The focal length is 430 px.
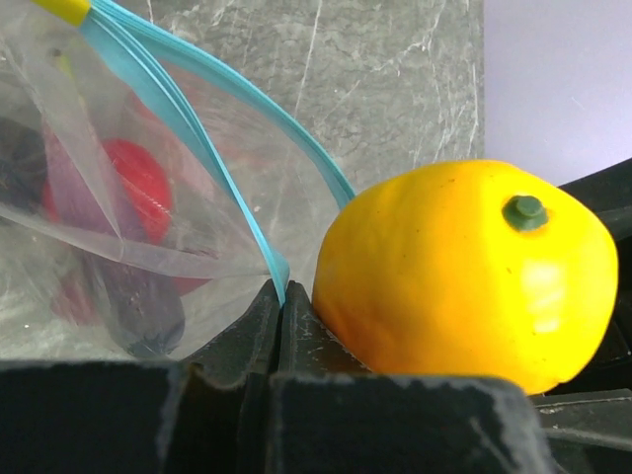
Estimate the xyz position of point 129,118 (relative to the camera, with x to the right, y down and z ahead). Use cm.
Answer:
(-11.8, -7.5, 26.6)

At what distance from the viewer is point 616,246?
166mm

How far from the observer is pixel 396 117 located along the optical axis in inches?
22.45

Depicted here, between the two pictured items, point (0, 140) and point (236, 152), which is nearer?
point (0, 140)

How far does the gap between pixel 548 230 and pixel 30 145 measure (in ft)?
1.029

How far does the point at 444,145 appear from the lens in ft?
2.183

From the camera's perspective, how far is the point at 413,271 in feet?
0.318

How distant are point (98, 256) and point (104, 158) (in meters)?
0.065

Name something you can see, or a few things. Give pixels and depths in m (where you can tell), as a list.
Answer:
- purple eggplant (119, 281): 0.292 m
- teal-blue zipper (185, 110)
- red apple (136, 189): 0.269 m

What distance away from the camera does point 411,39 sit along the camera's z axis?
1.904 feet

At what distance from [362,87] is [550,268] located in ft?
1.524

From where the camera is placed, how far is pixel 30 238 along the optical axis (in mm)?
286

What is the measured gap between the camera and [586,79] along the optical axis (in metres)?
0.653

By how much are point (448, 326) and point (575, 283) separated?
0.029 m

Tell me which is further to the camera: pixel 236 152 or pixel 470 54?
pixel 470 54

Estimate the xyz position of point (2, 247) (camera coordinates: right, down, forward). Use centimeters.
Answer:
(-20.9, 0.7, 27.6)

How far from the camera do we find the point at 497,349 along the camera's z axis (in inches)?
3.65

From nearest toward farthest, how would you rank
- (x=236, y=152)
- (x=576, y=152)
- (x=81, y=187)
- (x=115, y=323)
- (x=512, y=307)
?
(x=512, y=307)
(x=81, y=187)
(x=115, y=323)
(x=236, y=152)
(x=576, y=152)
